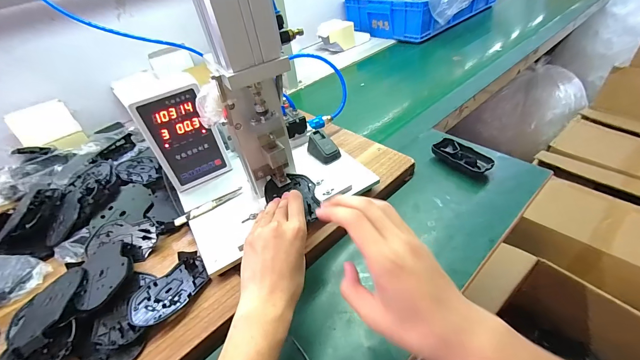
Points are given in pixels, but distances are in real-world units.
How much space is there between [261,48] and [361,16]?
1.109m

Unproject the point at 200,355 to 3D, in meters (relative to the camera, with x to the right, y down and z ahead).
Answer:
(-0.149, 0.219, 0.370)

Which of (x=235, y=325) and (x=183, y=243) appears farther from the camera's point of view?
(x=183, y=243)

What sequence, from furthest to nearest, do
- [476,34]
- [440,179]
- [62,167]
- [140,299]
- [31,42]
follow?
[476,34], [31,42], [62,167], [440,179], [140,299]

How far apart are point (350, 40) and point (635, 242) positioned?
109.4cm

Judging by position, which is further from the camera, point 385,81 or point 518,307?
point 385,81

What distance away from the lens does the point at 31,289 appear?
17.49 inches

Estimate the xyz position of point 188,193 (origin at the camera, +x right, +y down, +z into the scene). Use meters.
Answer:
(-0.242, 0.025, 0.544)

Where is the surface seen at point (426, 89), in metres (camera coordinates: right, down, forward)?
(0.384, -0.327, 1.072)

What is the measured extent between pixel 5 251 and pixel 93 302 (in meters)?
0.274

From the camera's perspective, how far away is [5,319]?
1.351ft

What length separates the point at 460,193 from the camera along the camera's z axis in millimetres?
527

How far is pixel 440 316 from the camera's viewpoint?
226mm

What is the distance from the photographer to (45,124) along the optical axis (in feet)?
2.419

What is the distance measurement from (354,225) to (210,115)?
0.764 ft

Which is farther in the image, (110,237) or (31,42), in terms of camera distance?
(31,42)

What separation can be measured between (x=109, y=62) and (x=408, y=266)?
1125 mm

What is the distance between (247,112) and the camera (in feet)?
1.245

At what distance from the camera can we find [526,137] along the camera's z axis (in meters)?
1.203

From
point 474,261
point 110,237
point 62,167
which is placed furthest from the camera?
point 62,167

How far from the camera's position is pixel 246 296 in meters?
0.309

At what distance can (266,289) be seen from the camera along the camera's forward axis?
30.7 cm

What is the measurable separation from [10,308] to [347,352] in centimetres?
48.3
